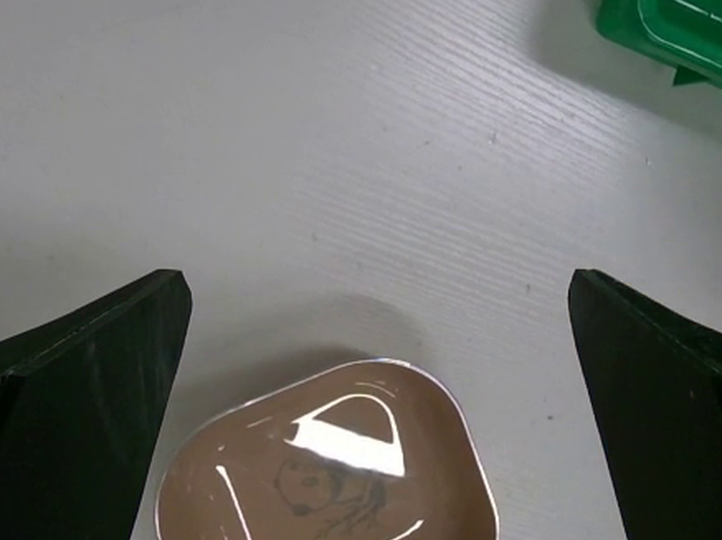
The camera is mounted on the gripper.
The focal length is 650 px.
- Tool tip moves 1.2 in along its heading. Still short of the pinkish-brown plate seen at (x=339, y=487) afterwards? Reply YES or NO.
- NO
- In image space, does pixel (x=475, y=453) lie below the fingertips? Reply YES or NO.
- YES.
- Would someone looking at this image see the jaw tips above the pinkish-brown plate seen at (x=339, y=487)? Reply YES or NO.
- YES.
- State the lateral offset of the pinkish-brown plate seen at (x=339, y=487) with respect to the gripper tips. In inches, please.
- Probably 1.0 in to the left.
